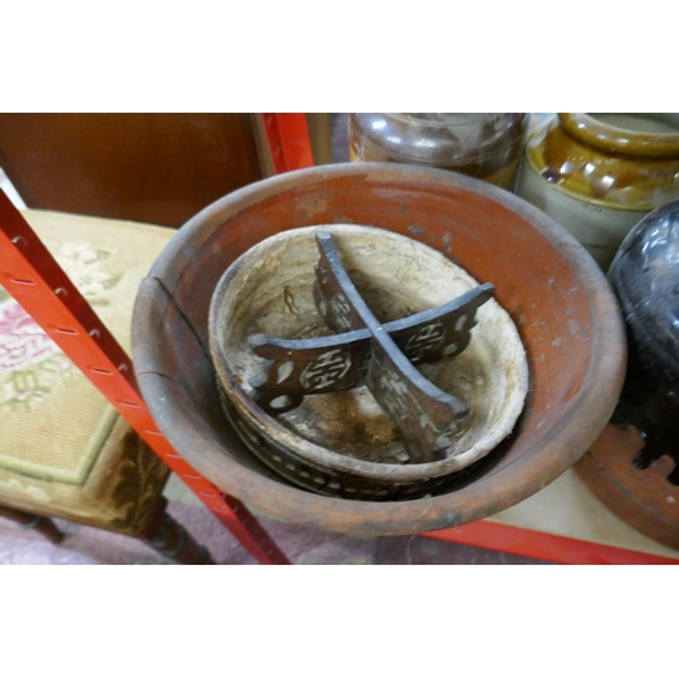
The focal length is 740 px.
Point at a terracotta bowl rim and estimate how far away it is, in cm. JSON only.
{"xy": [405, 509], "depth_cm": 56.7}
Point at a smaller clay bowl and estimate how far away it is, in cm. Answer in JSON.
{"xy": [356, 417], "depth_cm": 76.4}
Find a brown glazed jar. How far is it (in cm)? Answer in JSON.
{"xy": [443, 141], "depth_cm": 79.0}
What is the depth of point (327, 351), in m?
0.677
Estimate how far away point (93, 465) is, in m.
0.827
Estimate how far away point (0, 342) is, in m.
0.914
